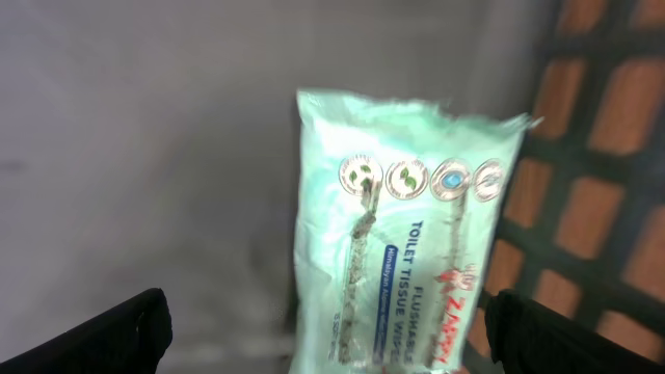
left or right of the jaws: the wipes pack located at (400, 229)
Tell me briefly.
Right, no doubt.

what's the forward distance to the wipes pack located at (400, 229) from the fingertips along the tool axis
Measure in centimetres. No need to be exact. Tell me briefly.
About 3 cm, forward only.

